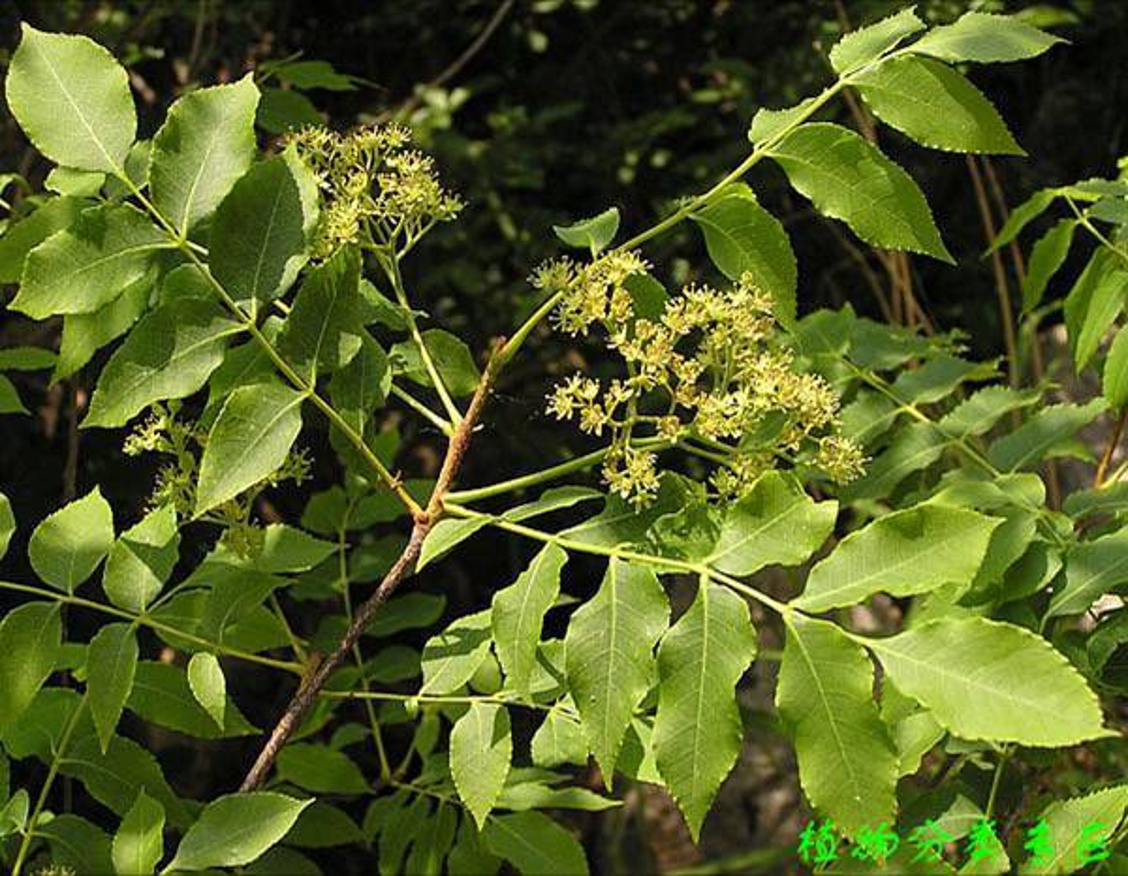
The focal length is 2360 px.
What is the true length of the green leaflet seen at (702,698), not its size in pixels (inches)? Digits only.
Answer: 2.7
Do you know how wide the flower cluster seen at (694,384) is (inches)? Digits only.
Answer: 2.8
What's the real length of the tree branch seen at (382,589), longest dimension (inches)? Digits only.
Answer: 5.9
Tell me the distance between the flower cluster seen at (694,384) and the tree branch seen at (382,589). Use inches. Digits only.
Answer: 4.3
From the camera, how far is the green leaflet seen at (702,698) (inches)? Digits only.
Answer: 24.5
